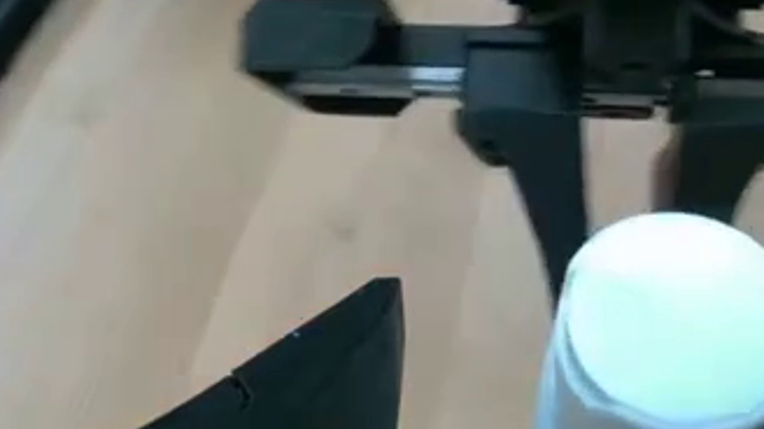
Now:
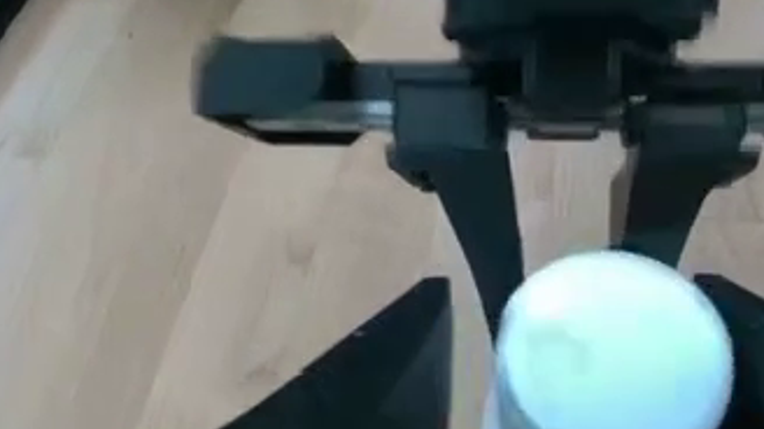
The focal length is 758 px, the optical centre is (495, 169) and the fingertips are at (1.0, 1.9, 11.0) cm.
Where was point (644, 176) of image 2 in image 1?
[691, 151]
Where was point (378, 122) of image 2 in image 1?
[429, 88]
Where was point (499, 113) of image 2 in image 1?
[569, 74]
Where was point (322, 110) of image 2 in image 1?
[369, 74]
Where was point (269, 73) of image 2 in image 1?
[316, 27]
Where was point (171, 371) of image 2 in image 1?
[210, 348]
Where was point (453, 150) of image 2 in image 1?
[523, 114]
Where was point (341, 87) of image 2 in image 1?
[388, 51]
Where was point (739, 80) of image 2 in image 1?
out of view
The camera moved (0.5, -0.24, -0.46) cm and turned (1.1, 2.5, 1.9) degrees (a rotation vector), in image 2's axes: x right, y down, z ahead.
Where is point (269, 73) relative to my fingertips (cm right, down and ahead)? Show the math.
Match in image 1: (316, 27)
Lens distortion: small, but there's too little parallax to triangulate reliably
Depth by eye ~ 18.6 cm
Right of the camera = (x - centre x) * depth / focal length = (269 - 495) * 18.6 / 758 = -5.5 cm
Down from the camera = (y - centre y) * depth / focal length = (73 - 169) * 18.6 / 758 = -2.4 cm
From the fingertips = (right, down, depth) - fingertips = (-5.5, -2.4, 18.6) - (1.0, 1.9, 11.0) = (-6.5, -4.3, 7.6) cm
Is that point where the fingertips would close? no
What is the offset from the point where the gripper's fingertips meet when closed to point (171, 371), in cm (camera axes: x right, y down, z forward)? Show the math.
Match in image 1: (210, 348)
Lens distortion: small
Corrected for the turn = (210, 348) rotated by (-1.1, -2.5, -1.9) degrees = (177, 377)
Shift in x = 177 - 171 = 6 px, too small to triangulate
Depth by eye ~ 27.8 cm
Right of the camera = (x - centre x) * depth / focal length = (171 - 495) * 27.8 / 758 = -11.9 cm
Down from the camera = (y - centre y) * depth / focal length = (371 - 169) * 27.8 / 758 = 7.4 cm
From the fingertips = (right, down, depth) - fingertips = (-11.9, 7.4, 27.8) - (1.0, 1.9, 11.0) = (-12.9, 5.5, 16.8) cm
Is that point where the fingertips would close? no
